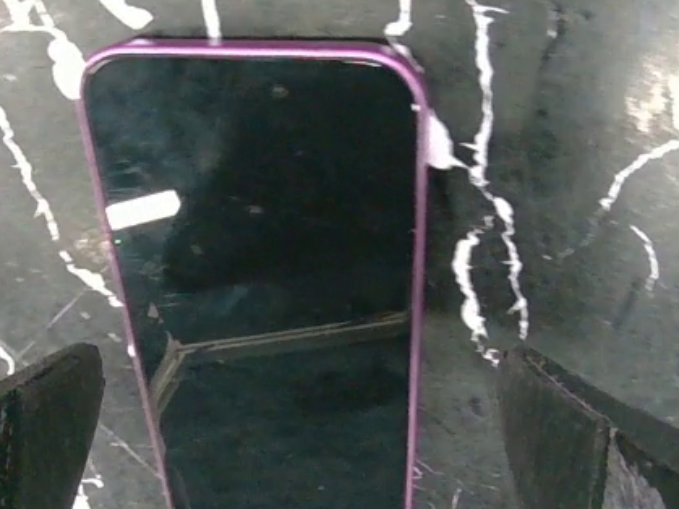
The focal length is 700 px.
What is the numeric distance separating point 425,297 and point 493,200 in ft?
0.093

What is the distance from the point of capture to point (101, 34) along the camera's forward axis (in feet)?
0.480

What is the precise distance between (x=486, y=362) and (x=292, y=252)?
0.055 meters

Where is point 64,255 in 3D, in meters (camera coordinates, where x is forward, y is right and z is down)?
(0.175, -0.069, 0.000)

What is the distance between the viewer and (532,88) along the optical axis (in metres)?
0.137

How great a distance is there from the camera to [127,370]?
19.0 centimetres

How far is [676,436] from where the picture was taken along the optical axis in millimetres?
94

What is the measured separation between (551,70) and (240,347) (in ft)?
0.305

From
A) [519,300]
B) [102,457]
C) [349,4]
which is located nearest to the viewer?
[349,4]

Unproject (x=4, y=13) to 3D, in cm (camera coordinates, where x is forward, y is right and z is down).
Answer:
(14.8, -7.1, -5.0)

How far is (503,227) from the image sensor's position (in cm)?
15.1

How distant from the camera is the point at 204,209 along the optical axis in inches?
5.99

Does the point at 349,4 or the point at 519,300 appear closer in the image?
the point at 349,4

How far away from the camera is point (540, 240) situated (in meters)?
0.151

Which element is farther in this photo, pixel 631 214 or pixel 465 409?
pixel 465 409

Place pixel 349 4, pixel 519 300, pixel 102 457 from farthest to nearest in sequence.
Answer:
pixel 102 457 > pixel 519 300 > pixel 349 4

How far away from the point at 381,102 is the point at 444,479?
106 millimetres

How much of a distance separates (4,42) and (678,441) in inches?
5.85

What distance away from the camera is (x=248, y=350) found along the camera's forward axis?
17.0 cm

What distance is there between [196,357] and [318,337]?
1.28 inches

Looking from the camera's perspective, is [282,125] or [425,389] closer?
[282,125]

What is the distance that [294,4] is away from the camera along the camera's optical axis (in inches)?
5.39

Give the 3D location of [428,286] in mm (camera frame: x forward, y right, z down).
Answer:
(161, 20, 7)
